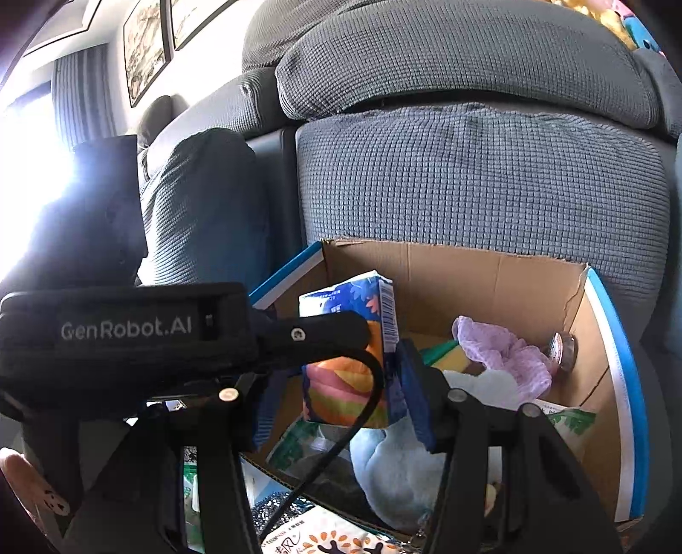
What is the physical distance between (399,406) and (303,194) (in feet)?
1.027

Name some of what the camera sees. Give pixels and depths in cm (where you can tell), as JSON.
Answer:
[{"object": "pale blue cloth", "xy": [401, 460], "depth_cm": 9.9}, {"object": "lilac cloth", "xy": [503, 354]}]

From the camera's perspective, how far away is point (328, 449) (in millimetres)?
144

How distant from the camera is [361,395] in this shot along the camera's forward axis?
0.107m

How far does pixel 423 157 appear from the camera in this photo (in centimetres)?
24.3

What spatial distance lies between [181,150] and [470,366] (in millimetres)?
495

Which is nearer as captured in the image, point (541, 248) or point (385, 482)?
point (385, 482)

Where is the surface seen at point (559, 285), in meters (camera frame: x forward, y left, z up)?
(0.196, -0.217, -0.008)

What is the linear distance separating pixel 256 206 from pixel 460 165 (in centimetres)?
34.6

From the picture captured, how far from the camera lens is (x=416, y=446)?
0.329ft

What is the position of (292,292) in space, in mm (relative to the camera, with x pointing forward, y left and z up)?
(277, 54, -16)

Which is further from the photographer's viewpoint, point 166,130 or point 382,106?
point 166,130

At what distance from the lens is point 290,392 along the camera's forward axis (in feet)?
0.889

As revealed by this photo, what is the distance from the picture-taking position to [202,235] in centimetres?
38.9

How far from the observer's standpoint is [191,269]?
1.329 ft

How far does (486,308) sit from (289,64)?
49.1 cm

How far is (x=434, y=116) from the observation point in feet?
0.819

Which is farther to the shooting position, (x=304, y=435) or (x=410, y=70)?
(x=410, y=70)
